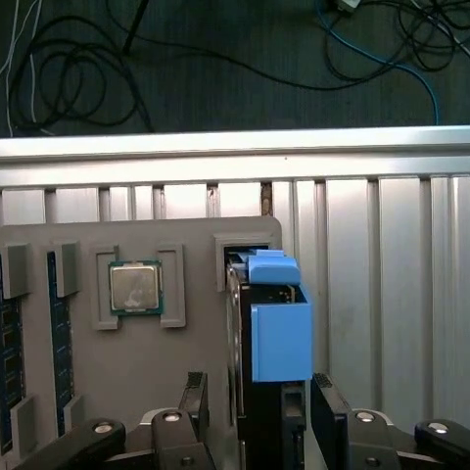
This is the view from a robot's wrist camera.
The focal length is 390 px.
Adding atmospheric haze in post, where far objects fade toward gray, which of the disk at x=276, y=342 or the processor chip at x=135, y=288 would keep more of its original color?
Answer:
The disk
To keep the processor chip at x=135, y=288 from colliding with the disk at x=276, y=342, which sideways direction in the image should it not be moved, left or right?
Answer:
Right
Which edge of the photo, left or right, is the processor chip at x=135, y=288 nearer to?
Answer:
Left
